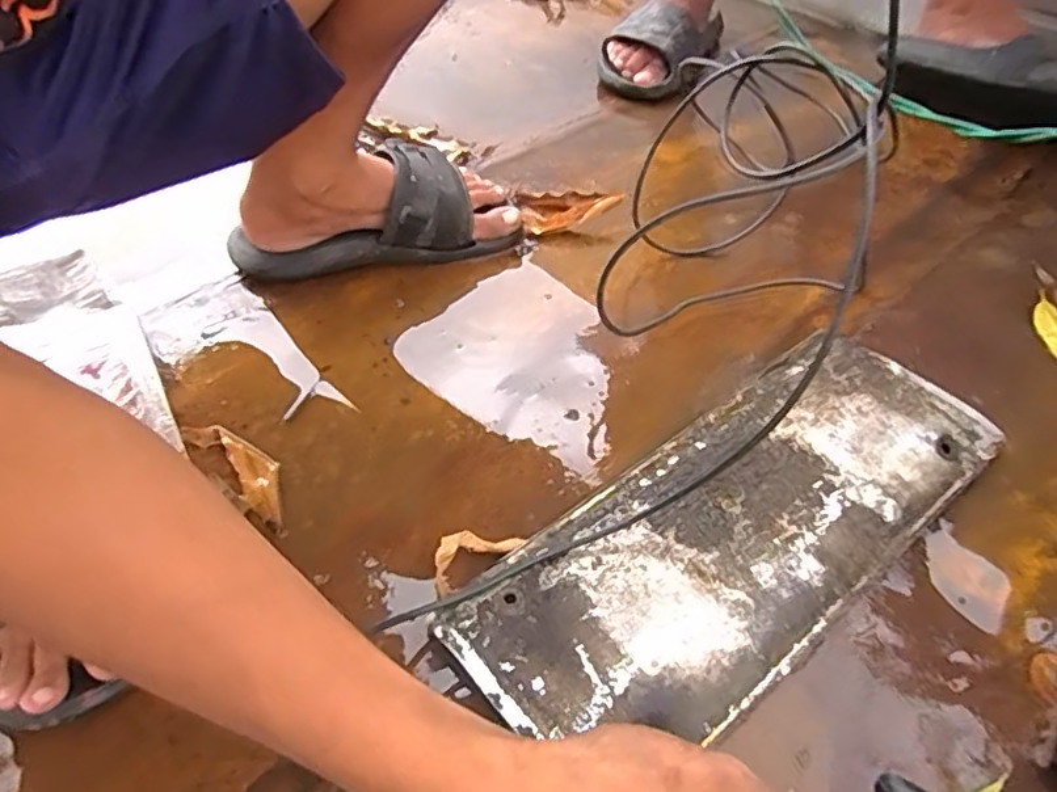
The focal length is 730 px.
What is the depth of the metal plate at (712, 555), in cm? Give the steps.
Opposite edges: (510, 729), (926, 378)
Actual size ≈ 35.3 cm
Size in pixels = √((926 - 510)² + (729 - 378)²) = 544 px
Depth = focal length × actual size / size in pixels = 730 × 35.3 / 544 = 47.4 cm
